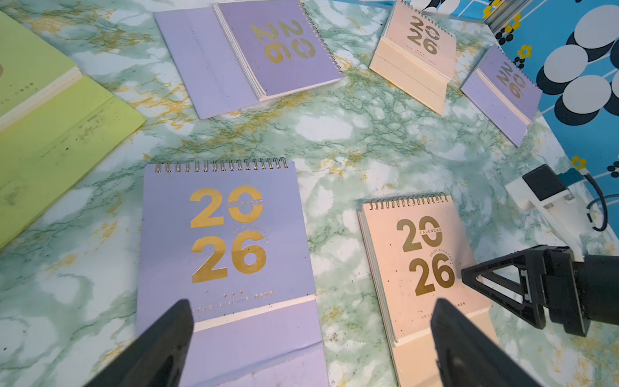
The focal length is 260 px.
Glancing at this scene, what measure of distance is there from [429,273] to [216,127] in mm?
298

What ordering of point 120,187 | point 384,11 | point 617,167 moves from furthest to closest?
point 617,167, point 384,11, point 120,187

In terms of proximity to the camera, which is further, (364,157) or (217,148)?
(364,157)

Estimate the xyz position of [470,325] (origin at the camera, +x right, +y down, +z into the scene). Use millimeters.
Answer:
(48, 37, 84)

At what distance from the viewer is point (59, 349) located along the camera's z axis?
0.681 ft

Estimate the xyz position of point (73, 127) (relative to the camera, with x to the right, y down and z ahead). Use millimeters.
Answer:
(-228, -60, 246)

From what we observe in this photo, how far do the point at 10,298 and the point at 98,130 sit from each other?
5.58 inches

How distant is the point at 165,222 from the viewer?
248 mm

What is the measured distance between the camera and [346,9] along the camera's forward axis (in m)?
0.456

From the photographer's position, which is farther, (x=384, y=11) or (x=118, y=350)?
(x=384, y=11)

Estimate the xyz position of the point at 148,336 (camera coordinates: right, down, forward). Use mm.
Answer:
(-45, 37, 77)

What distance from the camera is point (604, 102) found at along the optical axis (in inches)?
21.92

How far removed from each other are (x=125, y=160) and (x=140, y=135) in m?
0.029

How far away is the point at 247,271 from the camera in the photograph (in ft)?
0.852

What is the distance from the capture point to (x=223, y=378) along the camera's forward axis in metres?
0.237

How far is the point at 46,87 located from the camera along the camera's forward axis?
0.778ft

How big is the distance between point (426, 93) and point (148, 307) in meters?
0.482

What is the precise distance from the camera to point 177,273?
240mm

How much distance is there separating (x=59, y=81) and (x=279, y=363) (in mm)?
327

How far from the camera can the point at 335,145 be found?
35.3 cm

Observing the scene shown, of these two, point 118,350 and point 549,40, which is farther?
point 549,40

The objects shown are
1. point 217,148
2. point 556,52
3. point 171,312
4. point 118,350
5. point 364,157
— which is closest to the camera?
point 171,312

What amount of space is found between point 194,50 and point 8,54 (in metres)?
0.169
